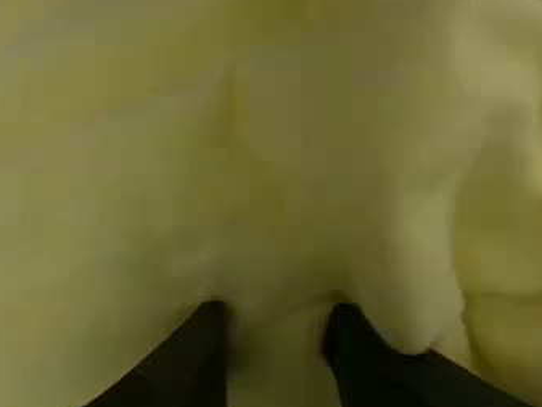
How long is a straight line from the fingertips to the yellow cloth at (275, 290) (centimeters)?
It measures 0.8 cm.
